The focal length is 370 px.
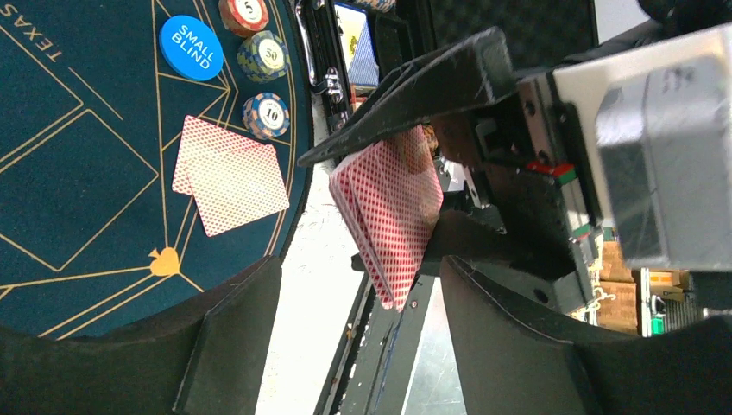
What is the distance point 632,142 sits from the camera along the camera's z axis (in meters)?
0.080

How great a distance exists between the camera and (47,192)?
0.225 m

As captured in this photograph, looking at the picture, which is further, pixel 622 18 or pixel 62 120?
pixel 622 18

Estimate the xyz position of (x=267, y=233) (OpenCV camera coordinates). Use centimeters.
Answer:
(-9.4, 2.1, 34.6)

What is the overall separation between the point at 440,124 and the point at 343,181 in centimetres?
8.4

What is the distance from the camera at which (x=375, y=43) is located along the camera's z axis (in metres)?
0.473

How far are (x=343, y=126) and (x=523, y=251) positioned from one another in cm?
10.9

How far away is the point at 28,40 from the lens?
223 millimetres

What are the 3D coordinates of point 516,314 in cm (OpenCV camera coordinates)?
(3.4, 2.3, 8.4)

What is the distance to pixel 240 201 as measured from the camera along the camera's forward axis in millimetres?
325

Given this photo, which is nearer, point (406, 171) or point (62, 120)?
point (406, 171)

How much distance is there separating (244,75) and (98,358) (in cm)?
33.3

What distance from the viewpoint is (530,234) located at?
0.166 metres

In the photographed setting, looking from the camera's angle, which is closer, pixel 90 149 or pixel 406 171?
pixel 406 171

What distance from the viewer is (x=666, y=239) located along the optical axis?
3.34 inches

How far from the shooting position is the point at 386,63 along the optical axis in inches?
19.83

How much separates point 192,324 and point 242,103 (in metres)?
0.295

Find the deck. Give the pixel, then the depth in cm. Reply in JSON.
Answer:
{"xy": [388, 216], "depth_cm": 17.1}
